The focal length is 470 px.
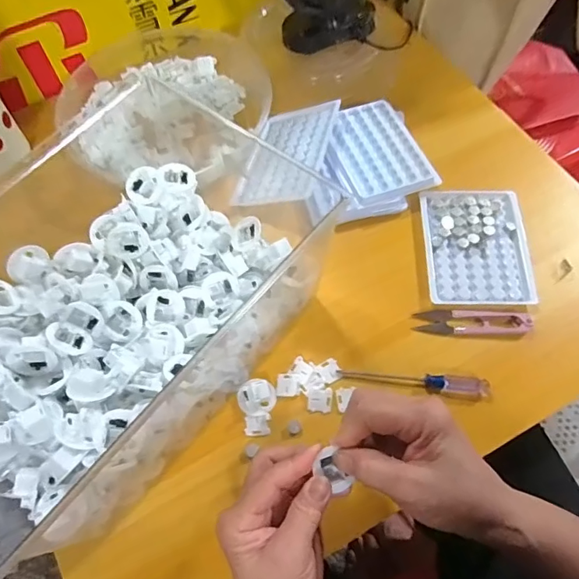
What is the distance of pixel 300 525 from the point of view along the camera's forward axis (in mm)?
296

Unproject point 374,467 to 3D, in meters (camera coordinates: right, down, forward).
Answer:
(0.055, 0.115, 0.289)

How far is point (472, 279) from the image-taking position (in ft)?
1.45

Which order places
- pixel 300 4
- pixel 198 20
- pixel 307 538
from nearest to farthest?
1. pixel 307 538
2. pixel 300 4
3. pixel 198 20

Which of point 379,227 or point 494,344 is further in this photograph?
point 379,227

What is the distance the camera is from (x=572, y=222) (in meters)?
0.47

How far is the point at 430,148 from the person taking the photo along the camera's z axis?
0.57 m

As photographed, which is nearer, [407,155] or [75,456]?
[75,456]

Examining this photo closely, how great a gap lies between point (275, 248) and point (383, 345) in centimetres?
13.1

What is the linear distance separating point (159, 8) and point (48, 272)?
1.245ft

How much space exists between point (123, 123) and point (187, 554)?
1.483 ft

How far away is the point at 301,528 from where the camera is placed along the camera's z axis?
295 mm

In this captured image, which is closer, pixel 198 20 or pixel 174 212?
pixel 174 212

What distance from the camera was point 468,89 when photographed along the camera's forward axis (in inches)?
22.38

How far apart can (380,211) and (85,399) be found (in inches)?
12.66

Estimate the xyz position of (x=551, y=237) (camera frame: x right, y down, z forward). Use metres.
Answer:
(0.257, -0.048, 0.462)

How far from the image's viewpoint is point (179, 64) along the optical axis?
0.59 m

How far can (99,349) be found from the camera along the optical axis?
366 millimetres

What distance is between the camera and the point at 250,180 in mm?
496

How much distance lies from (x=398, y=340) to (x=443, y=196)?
166 mm

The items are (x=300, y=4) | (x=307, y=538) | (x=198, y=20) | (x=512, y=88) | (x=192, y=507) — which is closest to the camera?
(x=307, y=538)

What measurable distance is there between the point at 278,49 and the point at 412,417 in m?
0.45

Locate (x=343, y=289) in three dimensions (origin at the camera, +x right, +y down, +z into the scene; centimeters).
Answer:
(5.2, 0.1, 44.6)
